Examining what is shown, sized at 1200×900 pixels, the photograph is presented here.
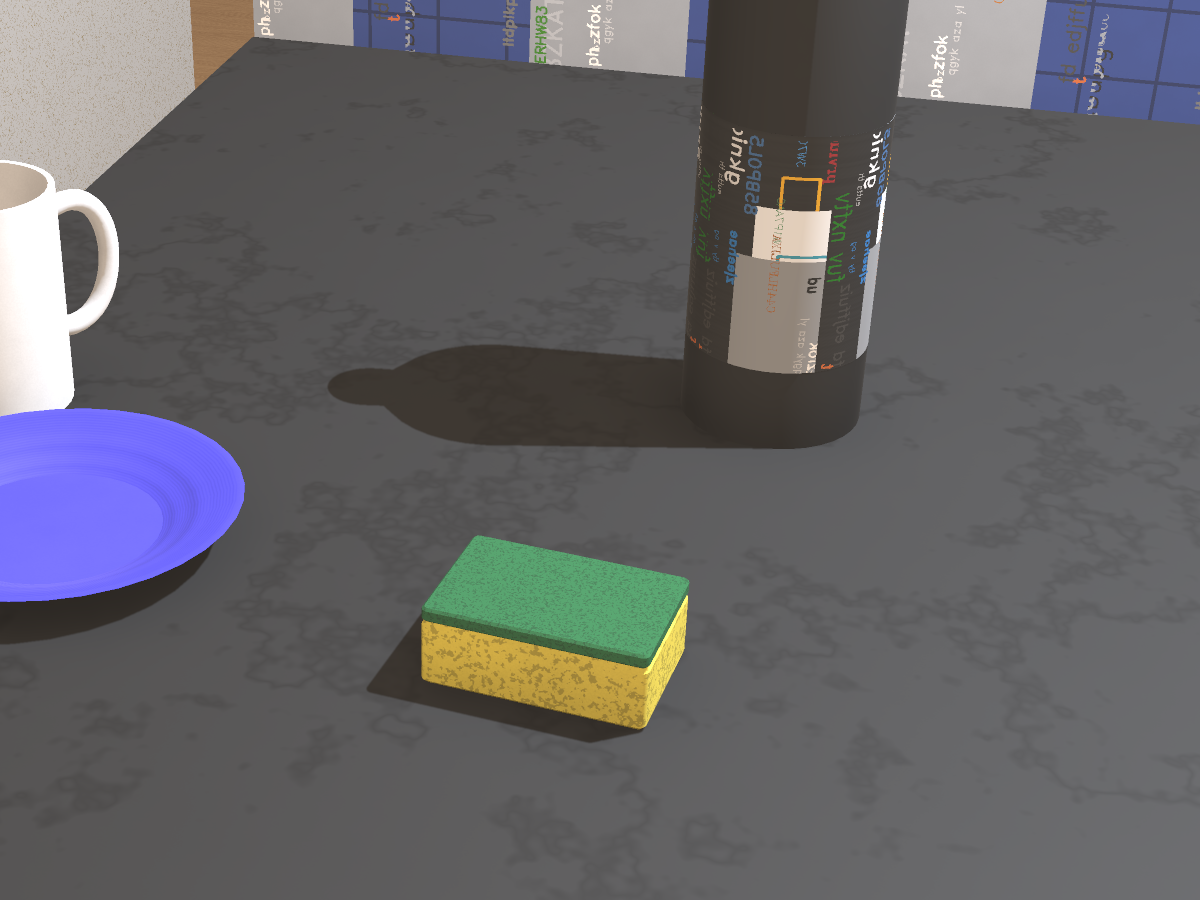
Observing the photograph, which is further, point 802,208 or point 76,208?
point 76,208

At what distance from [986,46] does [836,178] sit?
0.595 meters

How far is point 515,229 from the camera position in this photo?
45.60 inches

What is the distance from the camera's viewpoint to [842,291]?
2.966 ft

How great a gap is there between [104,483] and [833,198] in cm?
34.6

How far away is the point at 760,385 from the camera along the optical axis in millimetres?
921

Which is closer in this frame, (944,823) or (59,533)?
(944,823)

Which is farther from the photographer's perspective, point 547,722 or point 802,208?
point 802,208

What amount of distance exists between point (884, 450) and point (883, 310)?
162 millimetres

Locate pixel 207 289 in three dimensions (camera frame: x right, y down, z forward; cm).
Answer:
(-21.1, -8.6, 106.6)

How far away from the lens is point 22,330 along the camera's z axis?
90.2 cm

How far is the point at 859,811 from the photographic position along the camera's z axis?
0.701 metres

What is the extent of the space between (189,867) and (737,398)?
37.3 centimetres

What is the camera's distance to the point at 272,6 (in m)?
1.489

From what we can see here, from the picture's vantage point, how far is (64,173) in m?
1.278

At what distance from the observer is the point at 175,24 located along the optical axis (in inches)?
56.90

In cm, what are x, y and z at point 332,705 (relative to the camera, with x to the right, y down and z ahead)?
(-10.0, 9.6, 74.3)
